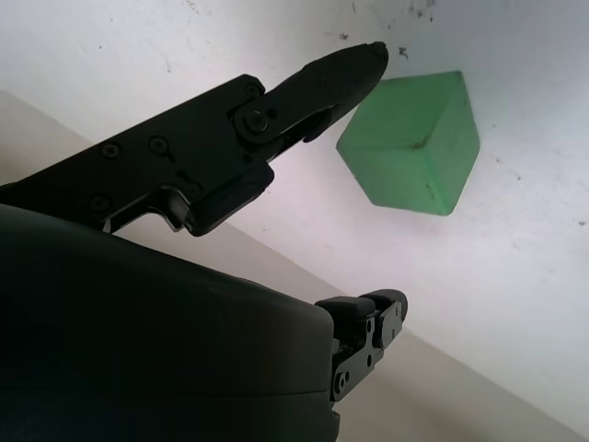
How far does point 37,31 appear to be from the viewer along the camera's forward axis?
345 millimetres

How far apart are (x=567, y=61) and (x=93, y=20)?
315 millimetres

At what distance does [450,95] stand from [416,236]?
198mm

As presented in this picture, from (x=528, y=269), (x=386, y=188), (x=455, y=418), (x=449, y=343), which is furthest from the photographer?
(x=455, y=418)

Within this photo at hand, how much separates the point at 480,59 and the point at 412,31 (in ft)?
0.106

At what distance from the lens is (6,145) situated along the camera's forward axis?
0.644m

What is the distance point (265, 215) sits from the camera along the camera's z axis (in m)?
0.519

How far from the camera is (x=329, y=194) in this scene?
35.6 centimetres

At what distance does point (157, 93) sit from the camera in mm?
333

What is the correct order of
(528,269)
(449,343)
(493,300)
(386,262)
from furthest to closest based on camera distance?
(449,343)
(386,262)
(493,300)
(528,269)

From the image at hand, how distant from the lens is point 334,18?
175 millimetres

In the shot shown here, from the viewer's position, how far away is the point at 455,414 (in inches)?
38.20

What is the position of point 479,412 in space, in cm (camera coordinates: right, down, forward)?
(45.6, 49.3, 92.4)

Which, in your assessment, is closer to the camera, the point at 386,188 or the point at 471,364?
the point at 386,188

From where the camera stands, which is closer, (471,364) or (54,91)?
(54,91)

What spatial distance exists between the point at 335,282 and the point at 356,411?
1.630 feet

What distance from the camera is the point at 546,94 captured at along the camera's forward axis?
0.156 metres

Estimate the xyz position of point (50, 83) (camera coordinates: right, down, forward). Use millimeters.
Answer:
(-325, -178, 461)

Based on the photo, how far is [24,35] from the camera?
37.0 cm

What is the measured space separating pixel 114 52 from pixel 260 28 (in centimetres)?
17.7

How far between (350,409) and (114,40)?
96.9 centimetres

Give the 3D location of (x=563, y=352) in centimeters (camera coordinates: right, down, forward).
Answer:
(29.1, 14.5, 39.9)

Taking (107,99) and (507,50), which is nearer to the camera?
(507,50)
